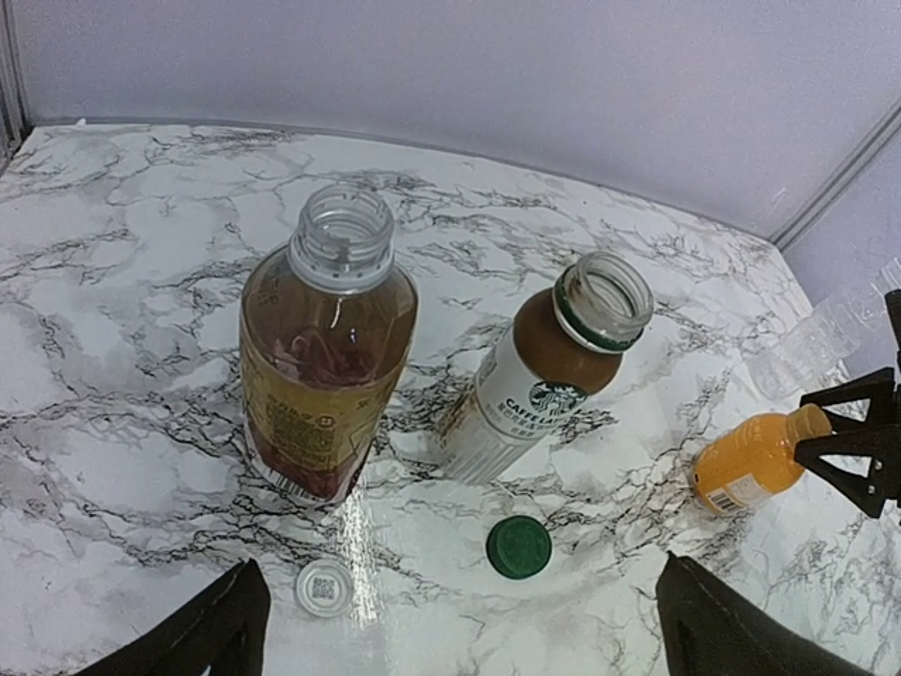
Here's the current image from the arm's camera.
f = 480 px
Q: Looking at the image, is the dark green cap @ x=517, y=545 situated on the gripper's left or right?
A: right
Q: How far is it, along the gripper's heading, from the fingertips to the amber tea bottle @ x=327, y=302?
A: approx. 67 mm
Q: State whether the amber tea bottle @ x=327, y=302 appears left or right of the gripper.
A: left
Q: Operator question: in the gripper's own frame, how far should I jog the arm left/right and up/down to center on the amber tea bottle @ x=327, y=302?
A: left 40 mm; up 42 mm
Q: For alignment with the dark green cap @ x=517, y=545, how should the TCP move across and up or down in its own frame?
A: right 34 mm; down 133 mm
